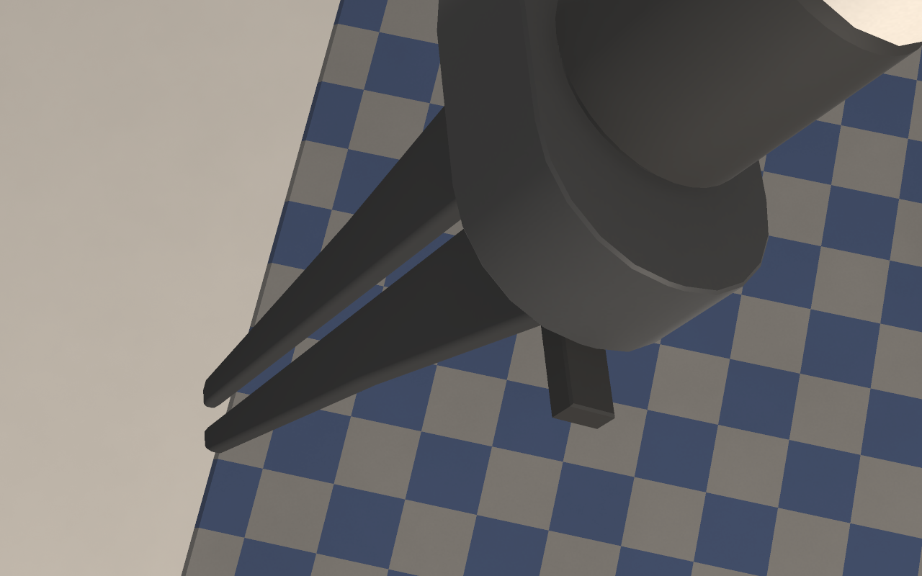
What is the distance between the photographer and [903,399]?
0.796m

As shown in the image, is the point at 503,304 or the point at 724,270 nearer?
the point at 724,270

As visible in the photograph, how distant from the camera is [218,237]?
159.2cm

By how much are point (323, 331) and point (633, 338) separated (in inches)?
17.30

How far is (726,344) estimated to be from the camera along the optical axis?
803 mm

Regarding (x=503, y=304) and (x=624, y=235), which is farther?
(x=503, y=304)

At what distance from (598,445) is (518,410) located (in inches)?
1.32

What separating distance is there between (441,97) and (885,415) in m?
0.219

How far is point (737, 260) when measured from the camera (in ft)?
1.205

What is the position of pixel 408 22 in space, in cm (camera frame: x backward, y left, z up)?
(-85.5, 2.2, 11.0)

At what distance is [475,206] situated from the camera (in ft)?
1.186

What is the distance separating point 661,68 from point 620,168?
23mm

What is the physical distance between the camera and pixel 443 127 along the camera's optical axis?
1.380 feet

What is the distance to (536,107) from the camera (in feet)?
1.156

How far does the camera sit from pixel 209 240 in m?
1.591

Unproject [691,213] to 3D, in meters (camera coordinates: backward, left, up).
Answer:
(-0.365, -0.041, 0.013)

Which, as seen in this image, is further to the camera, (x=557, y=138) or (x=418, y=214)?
(x=418, y=214)

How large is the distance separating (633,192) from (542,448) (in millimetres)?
435

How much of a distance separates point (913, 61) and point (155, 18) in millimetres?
930

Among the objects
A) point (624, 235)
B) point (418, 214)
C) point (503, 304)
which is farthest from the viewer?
point (418, 214)

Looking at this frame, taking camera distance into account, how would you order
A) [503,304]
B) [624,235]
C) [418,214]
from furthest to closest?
[418,214]
[503,304]
[624,235]

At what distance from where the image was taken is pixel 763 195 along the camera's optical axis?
1.250ft

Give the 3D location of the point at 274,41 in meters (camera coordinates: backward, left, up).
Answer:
(-1.659, 0.150, 0.199)
